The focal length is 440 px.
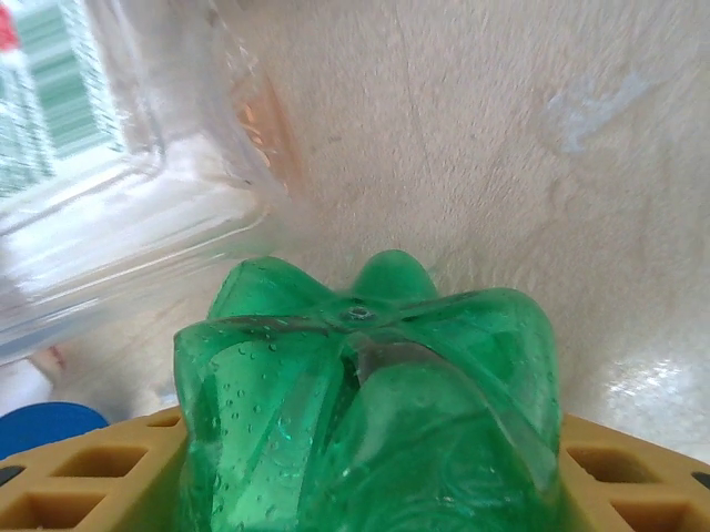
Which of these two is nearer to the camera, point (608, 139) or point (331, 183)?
point (608, 139)

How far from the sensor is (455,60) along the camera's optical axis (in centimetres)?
9.8

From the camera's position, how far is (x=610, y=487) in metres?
0.06

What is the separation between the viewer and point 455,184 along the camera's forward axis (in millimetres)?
102

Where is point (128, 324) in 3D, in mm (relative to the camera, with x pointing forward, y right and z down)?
(140, -72, 20)

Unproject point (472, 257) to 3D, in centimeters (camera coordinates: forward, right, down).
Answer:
(10.3, 2.8, -0.1)

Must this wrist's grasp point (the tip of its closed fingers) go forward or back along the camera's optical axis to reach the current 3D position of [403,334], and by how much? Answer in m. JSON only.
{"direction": "back", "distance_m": 0.027}

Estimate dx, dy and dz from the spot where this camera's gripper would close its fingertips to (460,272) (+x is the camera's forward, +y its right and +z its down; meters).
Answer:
(0.011, 0.025, -0.032)

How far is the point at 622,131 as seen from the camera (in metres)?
0.09

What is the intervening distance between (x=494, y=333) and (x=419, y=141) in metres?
0.05

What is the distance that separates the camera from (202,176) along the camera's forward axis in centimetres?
12.0

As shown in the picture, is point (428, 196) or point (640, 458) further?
point (428, 196)

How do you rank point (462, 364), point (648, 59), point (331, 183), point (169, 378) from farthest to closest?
1. point (169, 378)
2. point (331, 183)
3. point (648, 59)
4. point (462, 364)

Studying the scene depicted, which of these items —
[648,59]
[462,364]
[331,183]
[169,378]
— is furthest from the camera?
[169,378]

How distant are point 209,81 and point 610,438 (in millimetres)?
122

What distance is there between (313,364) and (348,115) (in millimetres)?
68

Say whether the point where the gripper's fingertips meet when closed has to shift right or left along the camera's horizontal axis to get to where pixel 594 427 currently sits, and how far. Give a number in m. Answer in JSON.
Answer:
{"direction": "right", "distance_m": 0.042}

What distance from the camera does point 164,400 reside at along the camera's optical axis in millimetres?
140

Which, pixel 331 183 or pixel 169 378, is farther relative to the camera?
pixel 169 378

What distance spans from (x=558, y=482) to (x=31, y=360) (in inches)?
6.57

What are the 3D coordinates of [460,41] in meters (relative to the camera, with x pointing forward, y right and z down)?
(0.097, 0.024, -0.050)

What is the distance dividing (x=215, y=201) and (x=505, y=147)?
0.252 ft

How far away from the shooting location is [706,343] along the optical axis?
0.298 ft

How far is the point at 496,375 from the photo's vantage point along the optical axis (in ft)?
0.21

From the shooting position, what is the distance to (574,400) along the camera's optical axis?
101mm

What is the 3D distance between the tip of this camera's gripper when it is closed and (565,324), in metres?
0.05

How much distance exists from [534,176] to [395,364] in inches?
2.35
